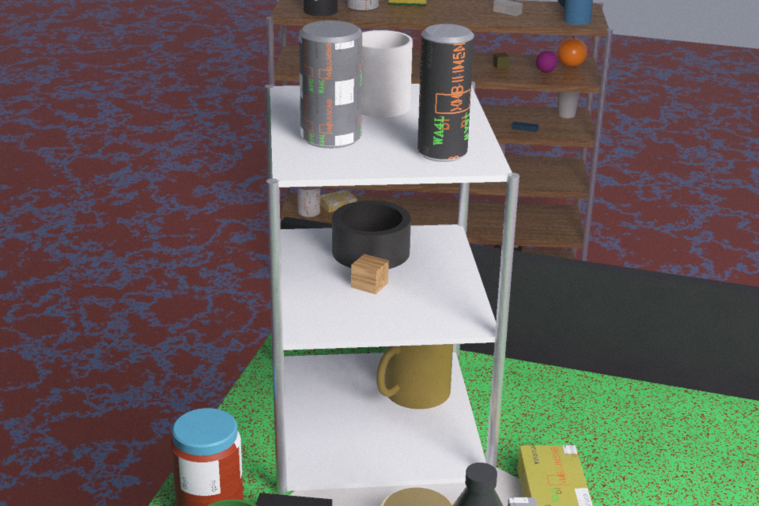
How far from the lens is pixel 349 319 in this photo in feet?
4.309

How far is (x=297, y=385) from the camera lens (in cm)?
153.6

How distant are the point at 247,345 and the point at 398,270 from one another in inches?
66.57

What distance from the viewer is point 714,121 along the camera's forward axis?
177.03 inches

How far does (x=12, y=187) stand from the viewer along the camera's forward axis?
3870 millimetres

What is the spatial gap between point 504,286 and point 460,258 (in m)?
0.201

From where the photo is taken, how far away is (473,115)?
134.0cm

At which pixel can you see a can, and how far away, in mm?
(330,84), 1209 mm

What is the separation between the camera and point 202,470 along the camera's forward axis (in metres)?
1.263

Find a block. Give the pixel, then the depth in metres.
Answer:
(369,273), 1.354 metres

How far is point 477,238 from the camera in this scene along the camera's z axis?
3.238 metres

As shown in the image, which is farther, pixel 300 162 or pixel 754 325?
pixel 754 325

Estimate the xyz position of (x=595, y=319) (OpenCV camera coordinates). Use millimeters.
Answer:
(294, 90, 1591)

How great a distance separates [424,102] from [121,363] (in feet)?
6.402

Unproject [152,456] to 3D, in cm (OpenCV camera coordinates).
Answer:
(-51.1, 45.8, 263.6)

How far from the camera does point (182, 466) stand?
1269 millimetres

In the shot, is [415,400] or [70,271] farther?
[70,271]

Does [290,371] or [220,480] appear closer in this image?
[220,480]

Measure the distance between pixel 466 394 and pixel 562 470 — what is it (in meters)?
0.215
